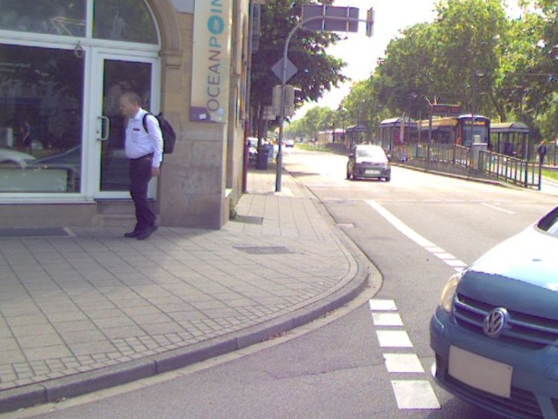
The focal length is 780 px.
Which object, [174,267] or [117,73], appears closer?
[174,267]

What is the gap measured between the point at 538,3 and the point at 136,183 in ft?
238

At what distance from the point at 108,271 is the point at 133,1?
15.5 feet

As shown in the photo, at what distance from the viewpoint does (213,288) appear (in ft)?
24.7

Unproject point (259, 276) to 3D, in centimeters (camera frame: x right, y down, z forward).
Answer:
(-18, 67, 826)

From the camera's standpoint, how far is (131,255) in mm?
9108

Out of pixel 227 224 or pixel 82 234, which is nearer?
pixel 82 234

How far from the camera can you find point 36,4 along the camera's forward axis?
10786 millimetres

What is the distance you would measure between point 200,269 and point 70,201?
3.29 m

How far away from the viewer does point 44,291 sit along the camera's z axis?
7.23 meters

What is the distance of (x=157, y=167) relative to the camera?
10247mm

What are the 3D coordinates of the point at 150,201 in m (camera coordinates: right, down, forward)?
(-1.64, -0.11, 10.40)

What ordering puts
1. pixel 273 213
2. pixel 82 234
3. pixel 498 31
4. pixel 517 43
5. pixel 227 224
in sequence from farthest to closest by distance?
pixel 498 31 > pixel 517 43 > pixel 273 213 > pixel 227 224 > pixel 82 234

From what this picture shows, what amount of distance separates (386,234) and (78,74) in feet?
18.5

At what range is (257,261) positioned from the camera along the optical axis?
918 cm

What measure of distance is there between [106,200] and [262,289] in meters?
4.67

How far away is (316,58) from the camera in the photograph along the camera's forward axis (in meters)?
40.6

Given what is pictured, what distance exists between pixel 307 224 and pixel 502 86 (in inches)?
2430

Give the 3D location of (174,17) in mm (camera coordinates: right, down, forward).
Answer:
(-1488, -2682, 11364)

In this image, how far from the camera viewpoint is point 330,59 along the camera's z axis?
4295 centimetres

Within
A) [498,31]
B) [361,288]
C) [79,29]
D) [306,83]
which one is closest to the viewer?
[361,288]

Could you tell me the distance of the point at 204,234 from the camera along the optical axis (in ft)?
36.1

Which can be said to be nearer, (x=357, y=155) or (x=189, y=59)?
(x=189, y=59)
